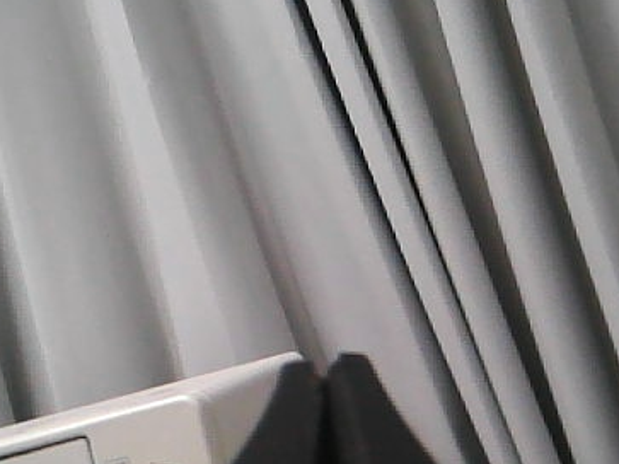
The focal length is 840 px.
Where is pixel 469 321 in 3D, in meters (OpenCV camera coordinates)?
(0.134, 0.074, 0.703)

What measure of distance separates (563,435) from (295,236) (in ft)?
0.905

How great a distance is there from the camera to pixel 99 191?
788mm

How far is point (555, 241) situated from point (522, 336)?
0.084 meters

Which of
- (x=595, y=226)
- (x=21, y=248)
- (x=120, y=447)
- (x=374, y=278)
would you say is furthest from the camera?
(x=21, y=248)

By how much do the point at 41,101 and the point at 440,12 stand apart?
0.383 m

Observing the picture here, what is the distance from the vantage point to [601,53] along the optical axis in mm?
686

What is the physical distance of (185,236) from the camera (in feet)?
2.429

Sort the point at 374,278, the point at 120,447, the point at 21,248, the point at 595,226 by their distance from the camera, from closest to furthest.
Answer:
the point at 120,447 < the point at 595,226 < the point at 374,278 < the point at 21,248

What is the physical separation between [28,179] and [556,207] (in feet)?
1.558

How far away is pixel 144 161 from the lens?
0.750 meters

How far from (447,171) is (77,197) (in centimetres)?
34.4

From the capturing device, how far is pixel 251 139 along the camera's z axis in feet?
2.480

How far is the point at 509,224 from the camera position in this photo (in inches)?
27.21

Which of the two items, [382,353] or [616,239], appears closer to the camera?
[616,239]

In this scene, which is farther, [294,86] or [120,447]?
[294,86]

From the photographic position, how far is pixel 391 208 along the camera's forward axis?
717 millimetres

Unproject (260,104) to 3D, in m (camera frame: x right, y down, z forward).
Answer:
(-0.044, -0.114, 0.748)

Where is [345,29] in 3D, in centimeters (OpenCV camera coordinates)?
(3.1, -17.7, 72.7)

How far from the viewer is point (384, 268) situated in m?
0.712

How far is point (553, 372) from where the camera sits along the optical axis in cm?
68.4

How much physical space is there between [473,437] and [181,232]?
302 mm

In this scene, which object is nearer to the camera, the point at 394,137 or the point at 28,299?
the point at 394,137
